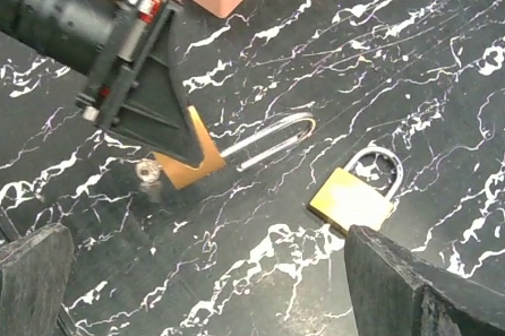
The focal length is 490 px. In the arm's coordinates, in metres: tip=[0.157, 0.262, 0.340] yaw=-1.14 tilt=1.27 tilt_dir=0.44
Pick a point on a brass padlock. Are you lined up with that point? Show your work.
Brass padlock: pixel (348, 203)
Where the gripper would land if lowered straight down: (231, 331)
Gap right in the image ≈ 0.116 m
Gap up in the image ≈ 0.117 m
Image right, in the arm's axes = (cos(yaw), sin(yaw)) = (cos(-1.14), sin(-1.14)) = (0.418, -0.909)
Image up, in the arm's axes = (-sin(yaw), cos(yaw)) = (0.909, 0.418)
Move = gap right × image right + gap up × image up = 0.116 × (0.418, -0.909) + 0.117 × (0.909, 0.418) = (0.155, -0.057) m
New position = tip + move = (0.157, 0.262) + (0.155, -0.057) = (0.312, 0.205) m
Distance to move = √(0.155² + (-0.057)²) = 0.165 m
Lined up (within 0.02 m)? 0.165 ≥ 0.02, so no
